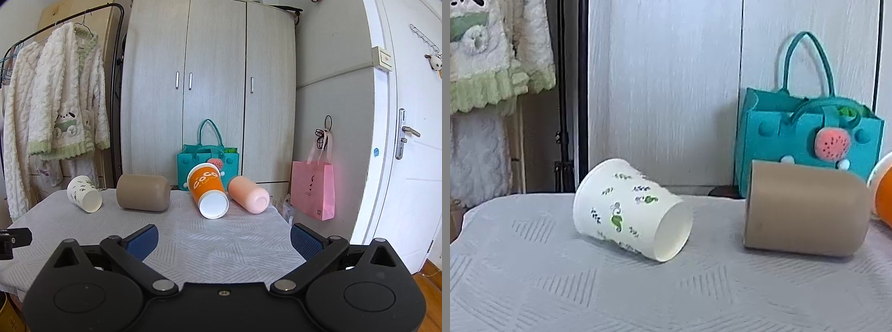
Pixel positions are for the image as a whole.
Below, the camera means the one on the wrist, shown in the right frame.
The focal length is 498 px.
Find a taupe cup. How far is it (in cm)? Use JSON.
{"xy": [808, 217], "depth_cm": 38.9}
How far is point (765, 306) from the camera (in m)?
0.34
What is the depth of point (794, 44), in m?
0.98
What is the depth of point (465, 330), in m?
0.29
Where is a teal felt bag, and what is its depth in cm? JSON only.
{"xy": [808, 136], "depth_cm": 91.3}
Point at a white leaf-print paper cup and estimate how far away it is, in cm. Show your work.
Location: (631, 210)
Opposite edges: (577, 188), (690, 230)
Apparent size = √((690 − 577)² + (230 − 188)²) = 121 px
Real size ≈ 9.8 cm
Distance from the camera = focal length × real size / apparent size = 498 × 9.8 / 121 = 40.3 cm
